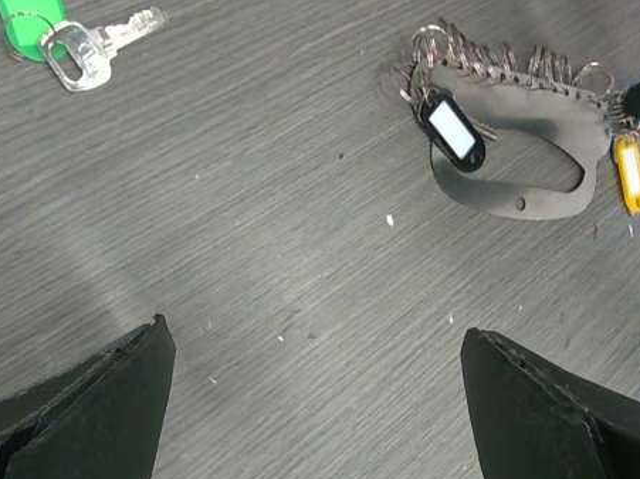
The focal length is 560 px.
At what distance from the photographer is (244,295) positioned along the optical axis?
24.0 centimetres

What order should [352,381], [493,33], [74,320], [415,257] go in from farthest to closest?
[493,33]
[415,257]
[352,381]
[74,320]

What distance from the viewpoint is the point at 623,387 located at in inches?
13.31

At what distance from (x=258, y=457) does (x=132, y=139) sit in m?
0.142

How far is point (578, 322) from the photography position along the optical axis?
1.069 feet

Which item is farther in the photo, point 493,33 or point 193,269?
point 493,33

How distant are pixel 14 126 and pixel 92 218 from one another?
0.043 m

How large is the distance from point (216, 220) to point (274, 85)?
68 mm

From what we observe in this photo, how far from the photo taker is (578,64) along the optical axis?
348 millimetres

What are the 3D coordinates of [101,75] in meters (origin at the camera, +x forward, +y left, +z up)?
(0.224, 0.086, 0.064)

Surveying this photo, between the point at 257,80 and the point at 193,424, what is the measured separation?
15.1 cm

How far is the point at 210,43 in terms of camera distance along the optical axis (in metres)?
0.246

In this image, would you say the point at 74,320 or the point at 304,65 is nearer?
the point at 74,320

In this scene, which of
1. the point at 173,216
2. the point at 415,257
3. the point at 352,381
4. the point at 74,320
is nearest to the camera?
the point at 74,320

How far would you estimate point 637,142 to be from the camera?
36.1cm

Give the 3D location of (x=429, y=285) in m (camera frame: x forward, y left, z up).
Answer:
(0.282, -0.056, -0.024)

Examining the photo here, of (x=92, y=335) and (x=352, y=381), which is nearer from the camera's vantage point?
(x=92, y=335)

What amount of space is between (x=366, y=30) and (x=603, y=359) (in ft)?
0.782

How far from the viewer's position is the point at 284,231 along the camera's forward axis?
251mm

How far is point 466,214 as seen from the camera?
0.296 m

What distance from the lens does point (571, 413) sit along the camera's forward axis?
0.085 metres

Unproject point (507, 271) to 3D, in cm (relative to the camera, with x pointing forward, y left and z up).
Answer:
(30.5, -10.4, -1.8)
